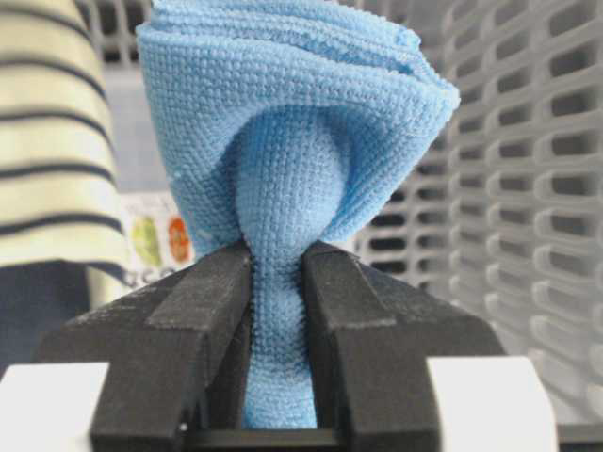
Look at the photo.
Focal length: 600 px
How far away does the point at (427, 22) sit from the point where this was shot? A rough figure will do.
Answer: 0.33 m
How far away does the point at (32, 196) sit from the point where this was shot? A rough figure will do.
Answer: 0.22 m
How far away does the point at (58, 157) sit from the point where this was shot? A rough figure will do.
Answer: 0.22 m
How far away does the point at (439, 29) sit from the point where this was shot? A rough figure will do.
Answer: 0.32 m
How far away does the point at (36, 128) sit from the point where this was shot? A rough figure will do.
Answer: 0.22 m
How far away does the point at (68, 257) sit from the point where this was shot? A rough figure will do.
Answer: 0.22 m
